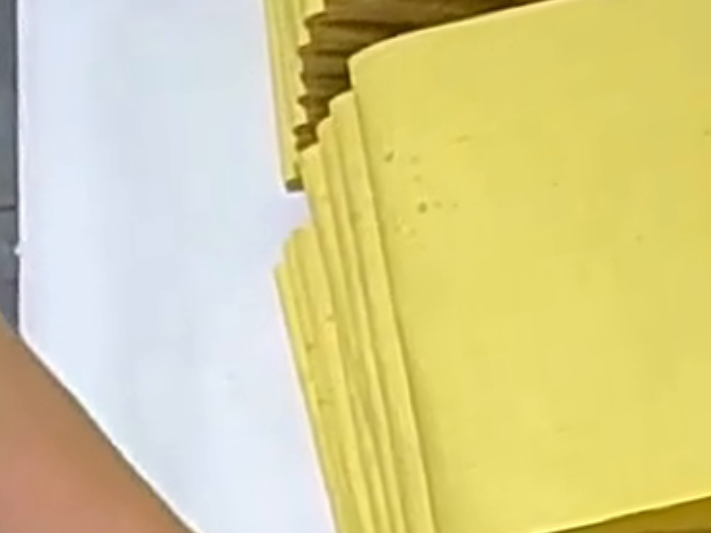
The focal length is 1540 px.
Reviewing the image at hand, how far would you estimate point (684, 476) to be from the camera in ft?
1.172

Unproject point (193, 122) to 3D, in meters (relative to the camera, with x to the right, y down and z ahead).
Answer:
(-0.073, -0.065, 0.692)

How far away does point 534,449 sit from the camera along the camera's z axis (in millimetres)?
374

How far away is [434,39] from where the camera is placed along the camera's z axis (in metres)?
0.452

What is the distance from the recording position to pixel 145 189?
71.5 cm

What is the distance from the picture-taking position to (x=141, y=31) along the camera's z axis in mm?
659

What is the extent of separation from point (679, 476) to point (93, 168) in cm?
41.3

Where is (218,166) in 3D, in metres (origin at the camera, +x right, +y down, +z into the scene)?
(-0.063, -0.046, 0.707)

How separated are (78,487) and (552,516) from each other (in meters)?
0.110

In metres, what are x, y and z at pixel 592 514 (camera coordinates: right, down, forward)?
(0.054, 0.057, 0.358)

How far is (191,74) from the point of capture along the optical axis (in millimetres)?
674

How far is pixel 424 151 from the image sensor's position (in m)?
0.430

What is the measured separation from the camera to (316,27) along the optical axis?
46.3 centimetres

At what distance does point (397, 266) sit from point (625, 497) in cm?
9.4

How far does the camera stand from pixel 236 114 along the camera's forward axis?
689 millimetres

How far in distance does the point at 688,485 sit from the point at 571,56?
138 millimetres

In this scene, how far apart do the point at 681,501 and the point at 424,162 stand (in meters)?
0.121
